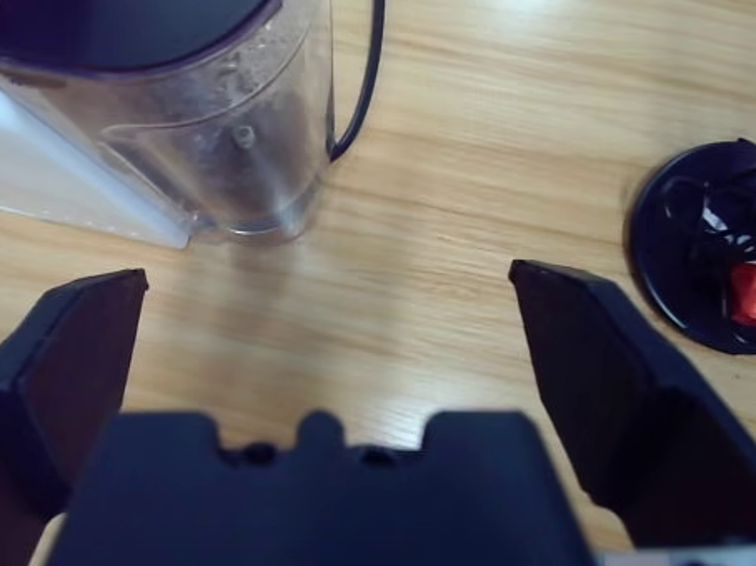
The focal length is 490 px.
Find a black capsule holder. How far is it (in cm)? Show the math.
Pixel: (738, 248)
Edge pixels: (731, 142), (731, 353)
Size in the image = 353 − 142 = 211 px
Physical size ≈ 11.1 cm
Distance from the camera = focal length × physical size ÷ size in the image = 490 × 11.1 ÷ 211 = 25.8 cm
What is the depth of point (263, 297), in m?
0.268
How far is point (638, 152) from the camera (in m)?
0.268
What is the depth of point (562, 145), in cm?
27.1
